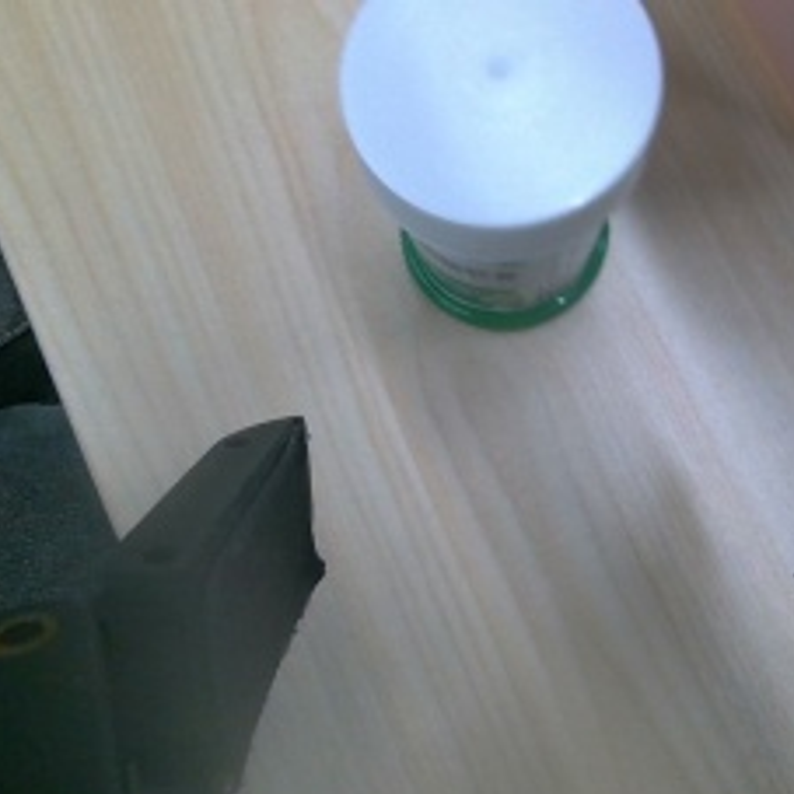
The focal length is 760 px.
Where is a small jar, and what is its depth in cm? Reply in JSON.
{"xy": [501, 92], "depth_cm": 9.2}
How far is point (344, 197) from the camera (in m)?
0.150
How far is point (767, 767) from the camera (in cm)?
13.4
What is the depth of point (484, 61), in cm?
9.2
